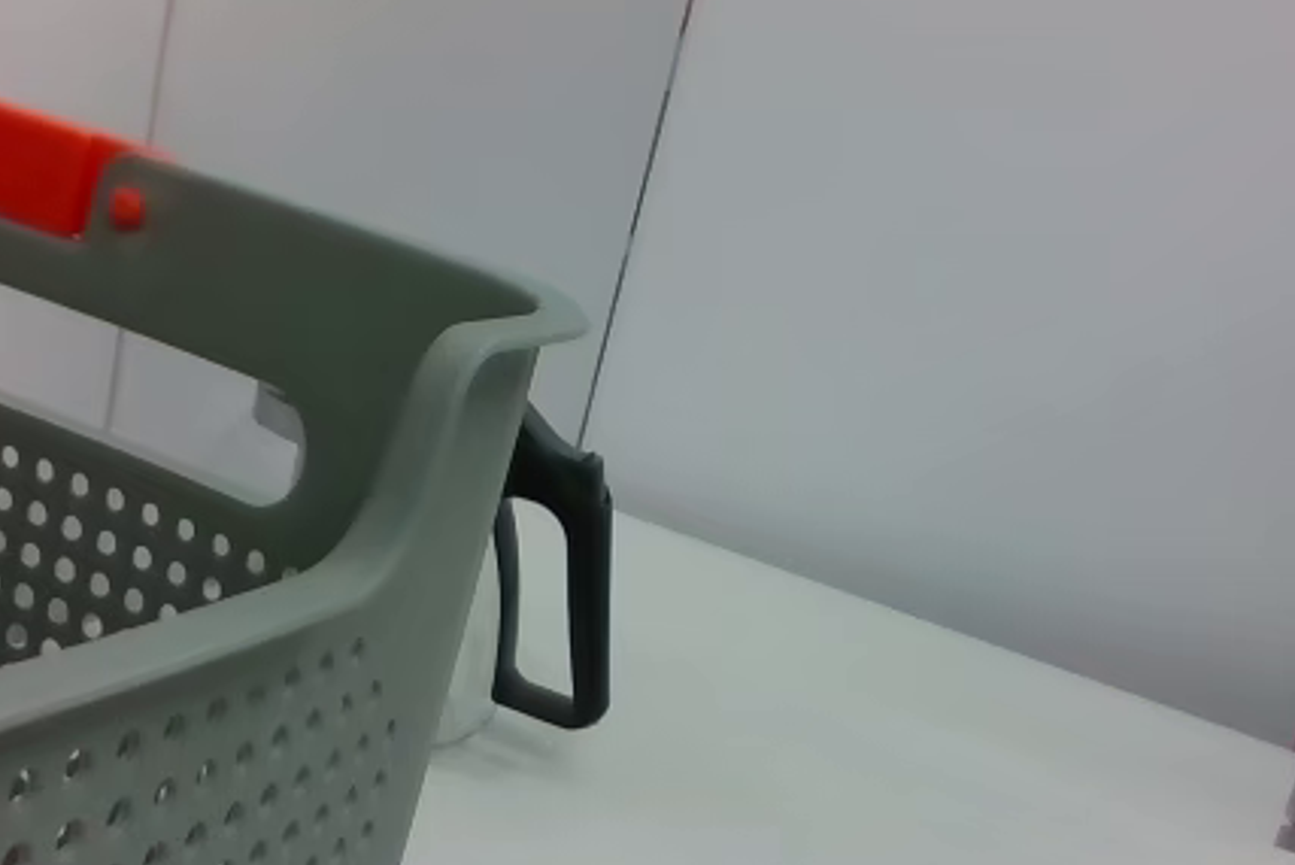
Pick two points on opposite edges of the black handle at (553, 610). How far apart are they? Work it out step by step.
Real size: about 10.0 cm
Opposite edges: (553, 432), (553, 723)
Apparent size = 723 - 432 = 291 px
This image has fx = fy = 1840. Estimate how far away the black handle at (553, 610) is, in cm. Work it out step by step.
Depth = focal length * real size / apparent size = 1840 * 10.0 / 291 = 63.2 cm
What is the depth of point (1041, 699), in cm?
84.0
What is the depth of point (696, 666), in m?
0.77
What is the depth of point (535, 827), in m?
0.59
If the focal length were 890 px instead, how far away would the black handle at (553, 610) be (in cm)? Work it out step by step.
Depth = focal length * real size / apparent size = 890 * 10.0 / 291 = 30.6 cm
